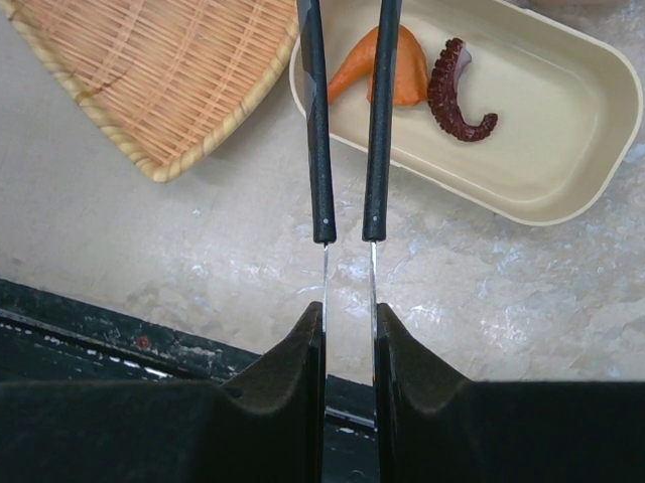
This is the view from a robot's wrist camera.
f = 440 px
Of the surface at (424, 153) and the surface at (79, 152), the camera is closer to the surface at (424, 153).
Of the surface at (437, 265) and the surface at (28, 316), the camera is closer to the surface at (437, 265).
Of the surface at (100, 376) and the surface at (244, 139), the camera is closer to the surface at (244, 139).
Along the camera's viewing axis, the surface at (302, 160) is 12.0 inches out.
